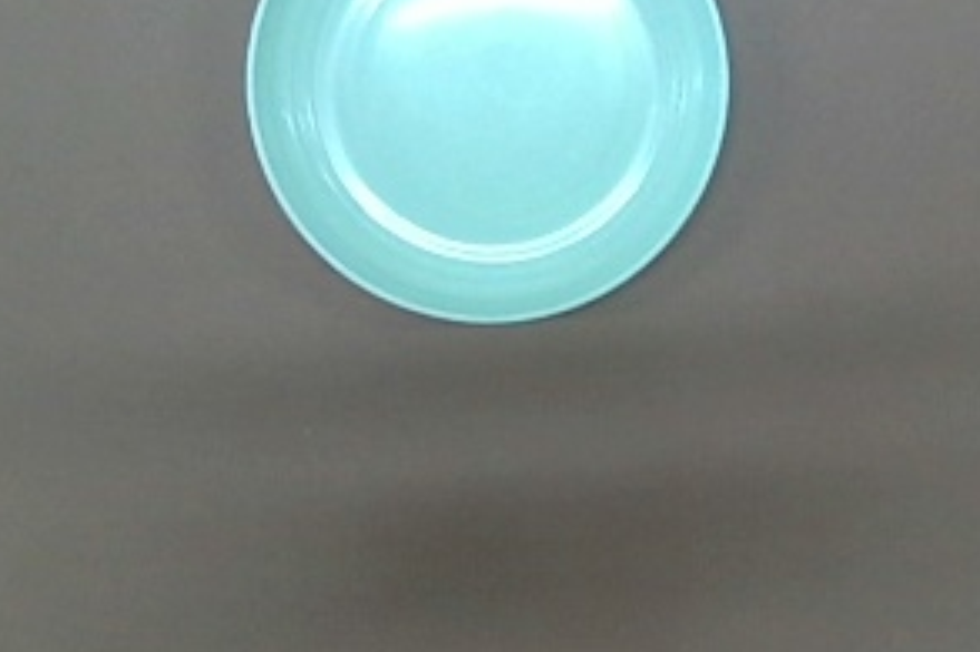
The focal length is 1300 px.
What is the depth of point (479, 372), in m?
0.568
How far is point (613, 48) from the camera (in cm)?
54.9
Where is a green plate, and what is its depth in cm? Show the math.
Pixel: (486, 61)
Edges: (249, 81), (727, 81)
Span in pixels = 727 - 249 = 478 px
True span: about 19.7 cm
Distance = focal length * true span / span in pixels = 1300 * 19.7 / 478 = 53.6 cm
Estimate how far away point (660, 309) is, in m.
0.566
